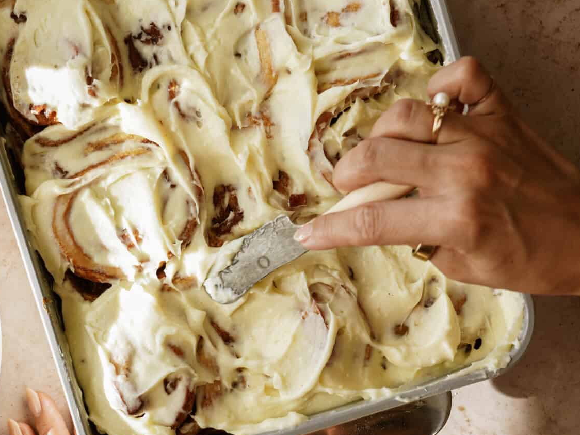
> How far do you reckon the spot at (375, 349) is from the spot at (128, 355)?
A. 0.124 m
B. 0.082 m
A
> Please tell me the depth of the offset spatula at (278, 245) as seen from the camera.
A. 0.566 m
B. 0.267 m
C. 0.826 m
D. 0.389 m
A
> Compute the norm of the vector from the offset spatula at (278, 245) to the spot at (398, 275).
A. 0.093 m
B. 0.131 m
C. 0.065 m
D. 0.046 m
C
